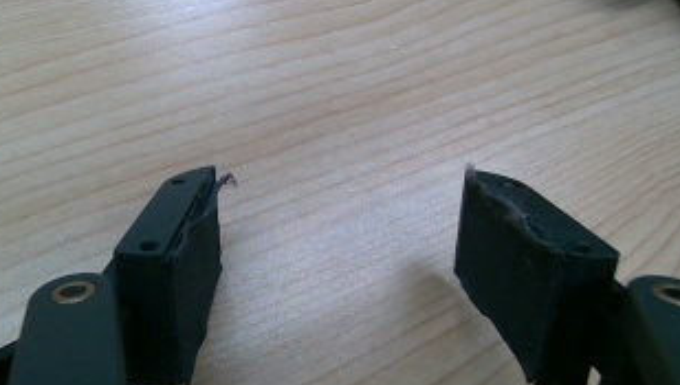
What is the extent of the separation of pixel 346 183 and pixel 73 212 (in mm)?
66

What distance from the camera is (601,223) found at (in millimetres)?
130

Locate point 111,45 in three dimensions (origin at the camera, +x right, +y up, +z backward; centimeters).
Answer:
(-6.6, 4.3, -13.2)

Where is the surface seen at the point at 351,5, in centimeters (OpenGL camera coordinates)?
(0.3, 6.1, -15.7)

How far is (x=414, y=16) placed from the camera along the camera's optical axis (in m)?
0.159

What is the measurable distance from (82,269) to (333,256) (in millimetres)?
56

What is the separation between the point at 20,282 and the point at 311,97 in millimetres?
85

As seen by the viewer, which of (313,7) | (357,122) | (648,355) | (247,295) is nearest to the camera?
(648,355)

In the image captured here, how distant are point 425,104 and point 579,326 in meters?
0.083

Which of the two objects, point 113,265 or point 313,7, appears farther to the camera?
point 313,7

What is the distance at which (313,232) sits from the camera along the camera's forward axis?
0.373 feet

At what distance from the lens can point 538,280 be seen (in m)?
0.073

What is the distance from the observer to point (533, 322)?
0.244 ft

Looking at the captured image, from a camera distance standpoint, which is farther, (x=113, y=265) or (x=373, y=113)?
(x=373, y=113)

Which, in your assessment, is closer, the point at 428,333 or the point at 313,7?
the point at 428,333

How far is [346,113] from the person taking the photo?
13.4 centimetres

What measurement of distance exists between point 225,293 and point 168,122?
0.163 feet

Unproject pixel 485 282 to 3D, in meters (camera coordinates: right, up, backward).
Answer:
(0.025, -0.016, -0.087)

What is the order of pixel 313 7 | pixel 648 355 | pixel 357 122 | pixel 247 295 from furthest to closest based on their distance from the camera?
pixel 313 7, pixel 357 122, pixel 247 295, pixel 648 355

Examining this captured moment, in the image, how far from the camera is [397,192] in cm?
12.3

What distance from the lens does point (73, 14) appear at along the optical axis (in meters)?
0.136

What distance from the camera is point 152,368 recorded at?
0.068m

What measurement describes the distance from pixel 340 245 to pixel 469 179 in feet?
0.115
